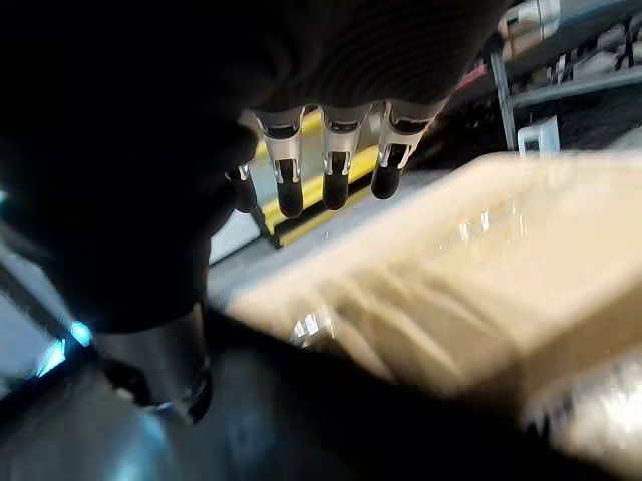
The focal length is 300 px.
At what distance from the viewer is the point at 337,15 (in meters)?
0.053

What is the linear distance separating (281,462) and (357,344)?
0.062m

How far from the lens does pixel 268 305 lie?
148 mm

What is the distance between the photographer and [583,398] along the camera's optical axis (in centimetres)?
7.9

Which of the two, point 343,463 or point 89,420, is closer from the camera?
point 343,463

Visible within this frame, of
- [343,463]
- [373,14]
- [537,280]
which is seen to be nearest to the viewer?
[373,14]

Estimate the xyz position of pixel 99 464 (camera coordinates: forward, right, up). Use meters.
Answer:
(0.094, -0.067, -0.067)

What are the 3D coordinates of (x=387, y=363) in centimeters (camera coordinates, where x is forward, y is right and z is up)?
(11.3, 2.8, -4.1)

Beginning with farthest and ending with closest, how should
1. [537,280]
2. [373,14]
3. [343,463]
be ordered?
[537,280] → [343,463] → [373,14]

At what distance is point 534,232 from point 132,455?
160 millimetres

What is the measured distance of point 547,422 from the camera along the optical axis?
81 mm

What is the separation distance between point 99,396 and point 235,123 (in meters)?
0.135

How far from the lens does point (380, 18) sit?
0.180ft

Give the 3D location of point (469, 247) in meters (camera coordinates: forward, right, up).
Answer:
(0.139, 0.072, 0.002)

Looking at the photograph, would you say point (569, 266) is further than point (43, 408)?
No

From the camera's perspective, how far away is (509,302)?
11.5 cm

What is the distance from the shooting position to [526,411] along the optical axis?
0.082 meters

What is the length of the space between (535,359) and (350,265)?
0.300ft

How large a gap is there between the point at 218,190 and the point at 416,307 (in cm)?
10.1

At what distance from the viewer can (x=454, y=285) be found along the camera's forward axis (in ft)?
0.421

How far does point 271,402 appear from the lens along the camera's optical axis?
81 millimetres
